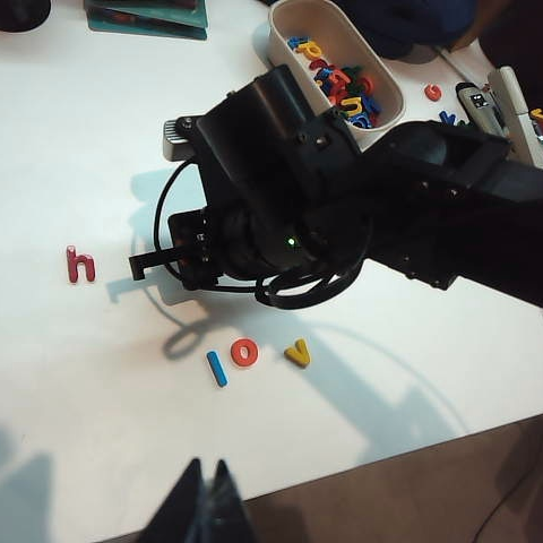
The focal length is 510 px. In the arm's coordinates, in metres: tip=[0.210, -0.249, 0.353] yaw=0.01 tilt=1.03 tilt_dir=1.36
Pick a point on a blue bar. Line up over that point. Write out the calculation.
Blue bar: at (216, 368)
Going straight down, the gripper lands at: (85, 523)
Gap right in the picture ≈ 0.087 m
Gap up in the picture ≈ 0.121 m
Picture right, in the arm's axes = (cos(yaw), sin(yaw)) = (cos(0.01), sin(0.01)) = (1.000, 0.010)
Picture up, in the arm's axes = (-sin(yaw), cos(yaw)) = (-0.010, 1.000)
Move = gap right × picture right + gap up × picture up = 0.087 × (1.000, 0.010) + 0.121 × (-0.010, 1.000) = (0.086, 0.122) m
Goal = tip + move = (0.210, -0.249) + (0.086, 0.122) = (0.296, -0.127) m
Distance to move = √(0.086² + 0.122²) = 0.149 m
Lined up already (within 0.02 m)? 0.149 ≥ 0.02, so no
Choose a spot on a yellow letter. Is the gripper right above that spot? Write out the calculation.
Yellow letter: at (298, 353)
Going straight down, the gripper lands at: (85, 523)
Gap right in the picture ≈ 0.164 m
Gap up in the picture ≈ 0.144 m
Picture right, in the arm's axes = (cos(yaw), sin(yaw)) = (cos(0.01), sin(0.01)) = (1.000, 0.010)
Picture up, in the arm's axes = (-sin(yaw), cos(yaw)) = (-0.010, 1.000)
Move = gap right × picture right + gap up × picture up = 0.164 × (1.000, 0.010) + 0.144 × (-0.010, 1.000) = (0.163, 0.146) m
Goal = tip + move = (0.210, -0.249) + (0.163, 0.146) = (0.373, -0.103) m
Distance to move = √(0.163² + 0.146²) = 0.219 m
Lined up (within 0.02 m)? 0.219 ≥ 0.02, so no
